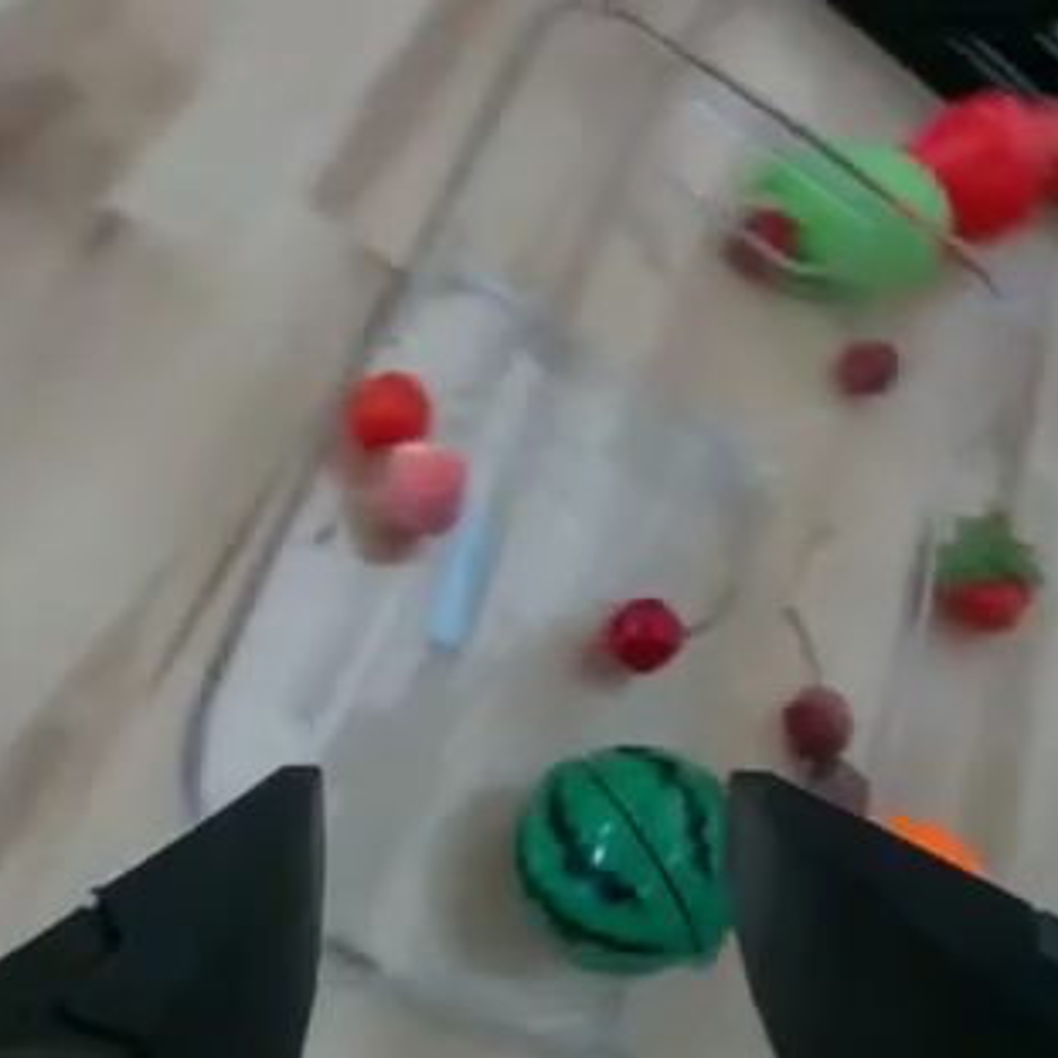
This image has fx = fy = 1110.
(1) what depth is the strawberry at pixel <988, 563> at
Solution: 40.5 centimetres
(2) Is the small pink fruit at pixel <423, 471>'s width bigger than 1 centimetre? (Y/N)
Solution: Y
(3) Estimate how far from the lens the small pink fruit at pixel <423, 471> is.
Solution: 32.3 centimetres
